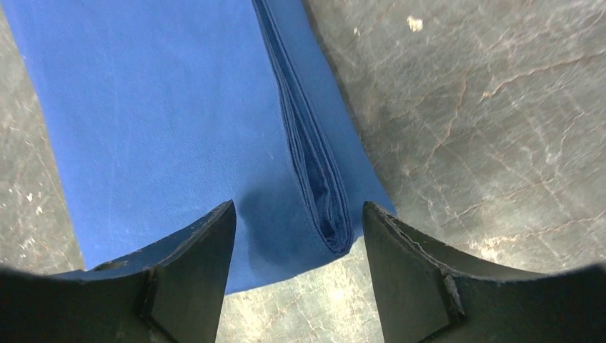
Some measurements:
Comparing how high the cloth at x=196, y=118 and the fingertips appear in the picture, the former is higher.
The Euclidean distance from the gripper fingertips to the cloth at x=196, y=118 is 7.7 centimetres.
